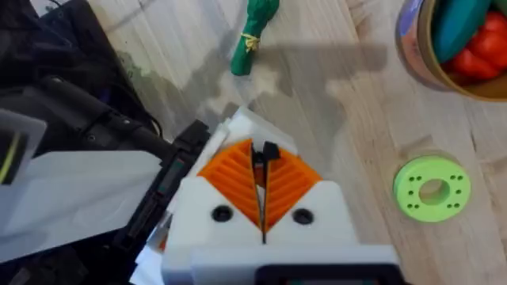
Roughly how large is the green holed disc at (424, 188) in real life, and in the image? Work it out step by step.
True span: about 9.2 cm
Opposite edges: (394, 188), (470, 188)
Span in pixels = 470 - 394 = 76 px
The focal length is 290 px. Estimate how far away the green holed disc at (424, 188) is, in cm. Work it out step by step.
Distance = focal length * true span / span in pixels = 290 * 9.2 / 76 = 35.1 cm
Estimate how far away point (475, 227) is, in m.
0.39
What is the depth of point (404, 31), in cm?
30.6
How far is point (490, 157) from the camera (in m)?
0.37
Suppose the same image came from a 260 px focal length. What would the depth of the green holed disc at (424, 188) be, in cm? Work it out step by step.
Distance = focal length * true span / span in pixels = 260 * 9.2 / 76 = 31.5 cm
